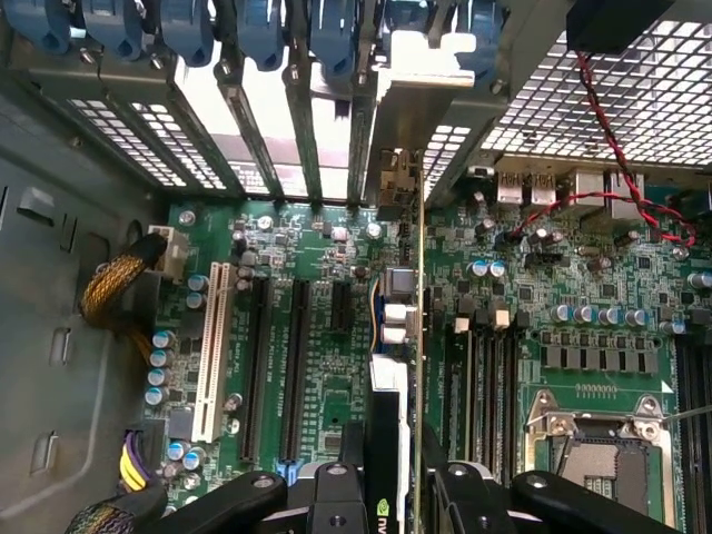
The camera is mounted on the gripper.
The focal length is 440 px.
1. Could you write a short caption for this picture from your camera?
A robot gripper works over a green motherboard inside an open computer case.
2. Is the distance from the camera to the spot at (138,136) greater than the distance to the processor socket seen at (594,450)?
no
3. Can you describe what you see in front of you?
I'm looking into an open computer case with a green motherboard covered in slots, capacitors and connectors. My black gripper is at the bottom of the view, around an upright card with a metal bracket. Blue plastic clips line the top edge, and bundles of cables run along the left side.
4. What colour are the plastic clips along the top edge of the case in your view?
Blue
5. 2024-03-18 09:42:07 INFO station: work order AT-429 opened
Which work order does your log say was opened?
The log says work order AT-429 was opened.
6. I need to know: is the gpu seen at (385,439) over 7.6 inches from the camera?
no
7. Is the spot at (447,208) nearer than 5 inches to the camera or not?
no
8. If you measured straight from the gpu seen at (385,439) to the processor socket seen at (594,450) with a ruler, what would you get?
6.4 inches
